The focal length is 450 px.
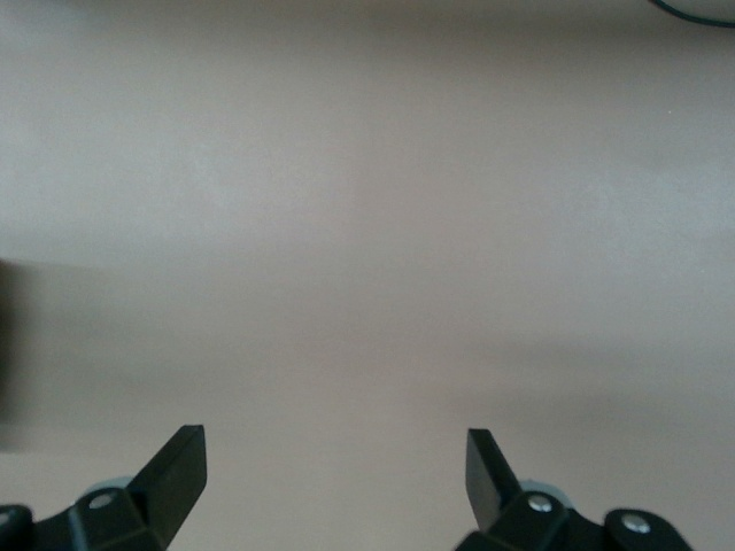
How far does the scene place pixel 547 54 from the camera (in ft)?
1.69

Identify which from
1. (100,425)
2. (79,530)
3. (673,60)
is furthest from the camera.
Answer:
(100,425)

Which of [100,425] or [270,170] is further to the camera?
[100,425]

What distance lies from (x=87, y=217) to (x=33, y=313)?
0.482ft

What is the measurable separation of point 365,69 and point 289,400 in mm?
416

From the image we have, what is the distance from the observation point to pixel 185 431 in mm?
143

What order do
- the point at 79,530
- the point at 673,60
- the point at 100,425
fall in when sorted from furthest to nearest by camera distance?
the point at 100,425, the point at 673,60, the point at 79,530

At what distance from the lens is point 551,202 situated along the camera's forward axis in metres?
0.53

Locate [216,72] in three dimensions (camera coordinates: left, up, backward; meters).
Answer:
(0.187, 0.249, -0.537)

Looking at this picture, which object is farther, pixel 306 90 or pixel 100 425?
pixel 100 425

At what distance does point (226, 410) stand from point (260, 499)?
0.410ft

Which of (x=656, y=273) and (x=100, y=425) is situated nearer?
(x=656, y=273)

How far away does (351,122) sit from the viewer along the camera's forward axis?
0.53m

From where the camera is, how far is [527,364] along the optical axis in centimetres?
54.2

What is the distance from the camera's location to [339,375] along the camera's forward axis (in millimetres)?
555

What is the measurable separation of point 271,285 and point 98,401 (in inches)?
10.97

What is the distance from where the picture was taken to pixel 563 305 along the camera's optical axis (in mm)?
535

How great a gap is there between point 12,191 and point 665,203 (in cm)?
80.6

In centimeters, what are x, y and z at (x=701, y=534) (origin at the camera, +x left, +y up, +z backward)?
(-40.6, -31.6, -54.2)

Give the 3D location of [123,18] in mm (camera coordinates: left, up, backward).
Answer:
(302, 316, -538)

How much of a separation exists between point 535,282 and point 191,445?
0.47 m

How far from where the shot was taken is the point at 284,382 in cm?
55.9

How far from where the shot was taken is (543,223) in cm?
52.9
